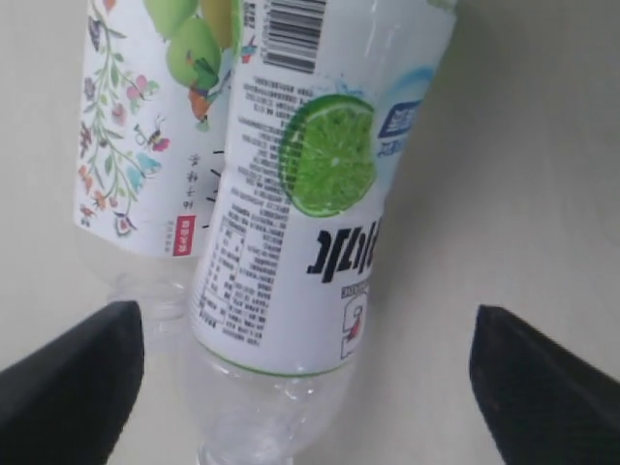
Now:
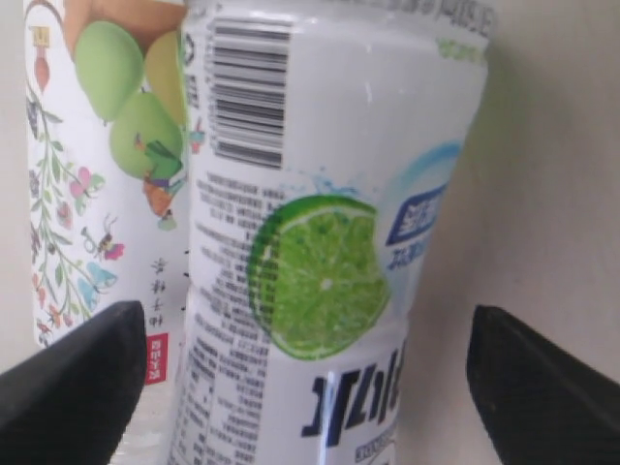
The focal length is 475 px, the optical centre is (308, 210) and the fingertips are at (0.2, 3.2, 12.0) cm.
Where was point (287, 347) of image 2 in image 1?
[302, 207]
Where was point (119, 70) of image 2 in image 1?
out of view
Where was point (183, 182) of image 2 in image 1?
[218, 93]
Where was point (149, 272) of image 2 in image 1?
[186, 164]
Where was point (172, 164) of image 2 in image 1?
[212, 78]
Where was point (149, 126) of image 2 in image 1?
[198, 45]
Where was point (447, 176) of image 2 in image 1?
[422, 94]
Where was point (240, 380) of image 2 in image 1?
[266, 231]
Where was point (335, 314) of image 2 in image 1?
[338, 185]
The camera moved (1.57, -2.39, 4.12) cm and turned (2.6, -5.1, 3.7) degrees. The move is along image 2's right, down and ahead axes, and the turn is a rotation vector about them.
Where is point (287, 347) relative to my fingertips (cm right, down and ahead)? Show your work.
Match in image 1: (302, 207)
Lens distortion: small
Without the rotation = (302, 207) rotated by (-2.6, 5.1, -3.7) degrees = (345, 228)
Parallax in y = 228 − 347 = -119 px
Pixels from centre = 228 − 210 = 18 px
Depth = (focal length × move down − pixels from centre × move ahead) / parallax = (475 × (-2.39) − 18 × 4.12) / (-119) = (-1135.25 − 74.16) / (-119) = -1209.41 / (-119) = 10.2 cm
Right of the camera = (x − centre x) × depth / focal length = (287 − 308) × 10.2 / 475 = -0.5 cm
Down from the camera = (y − centre y) × depth / focal length = (347 − 210) × 10.2 / 475 = 2.9 cm
Offset = (right, down, depth) − fingertips = (-0.5, 2.9, 10.2) − (0.2, 3.2, 12.0) = (-0.7, -0.3, -1.8) cm
Would the fingertips close on that exact spot? yes
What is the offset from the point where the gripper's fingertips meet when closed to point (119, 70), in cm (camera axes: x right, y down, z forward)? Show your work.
Match in image 1: out of view, so can't triangulate
Depth ≈ 12.1 cm
Right of the camera = (x − centre x) × depth / focal length = (119 − 308) × 12.1 / 475 = -4.8 cm
Down from the camera = (y − centre y) × depth / focal length = (70 − 210) × 12.1 / 475 = -3.6 cm
Offset = (right, down, depth) − fingertips = (-4.8, -3.6, 12.1) − (0.2, 3.2, 12.0) = (-5.0, -6.8, 0.1) cm
Would the fingertips close on that exact spot? no
